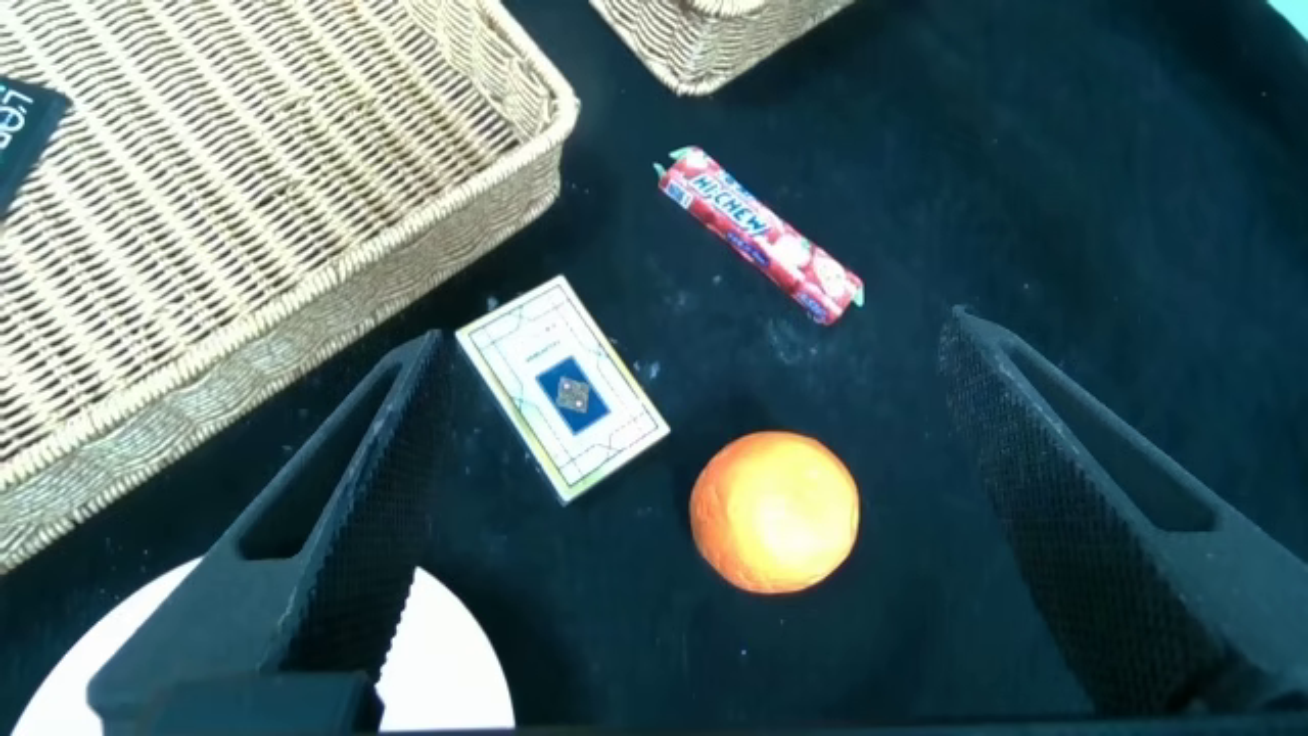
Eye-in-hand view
Query: Please tell me whether the card box at (x=561, y=385) or the candy roll at (x=761, y=209) is farther from the camera.
Result: The candy roll is farther.
Query: how long the candy roll at (x=761, y=209) is?
Result: 4.9 in, roughly.
Query: How wide is the candy roll at (x=761, y=209), so I know how far to open the claw?
Result: About 1.2 in.
